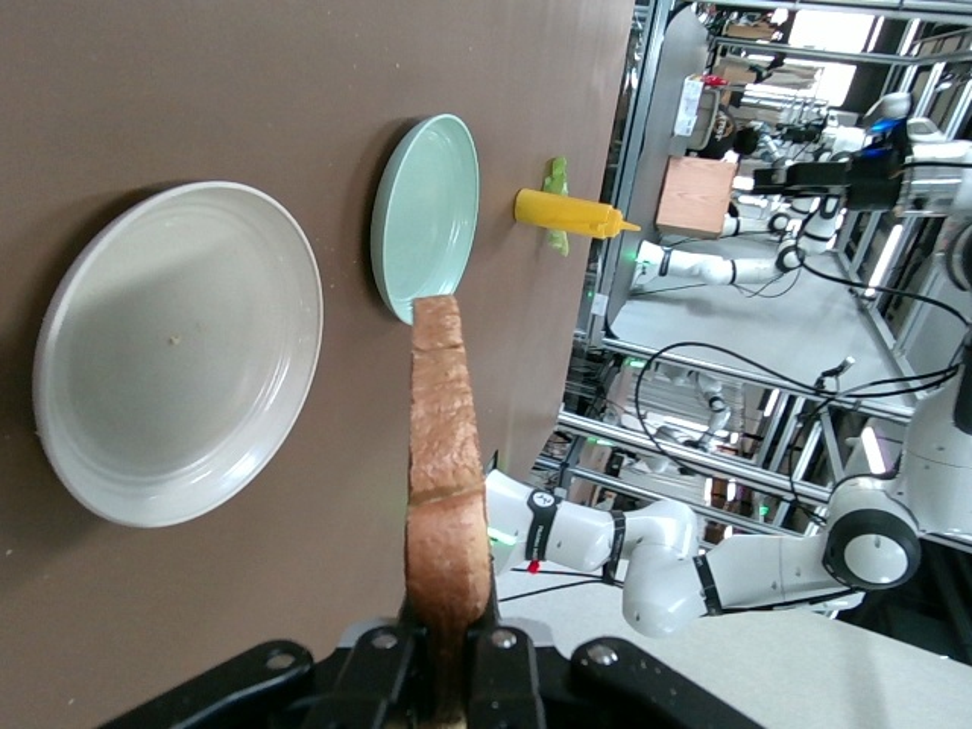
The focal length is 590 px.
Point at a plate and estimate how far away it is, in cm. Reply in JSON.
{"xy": [179, 342], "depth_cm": 33.2}
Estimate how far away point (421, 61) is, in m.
0.52
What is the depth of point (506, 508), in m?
1.05
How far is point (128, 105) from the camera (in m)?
0.28
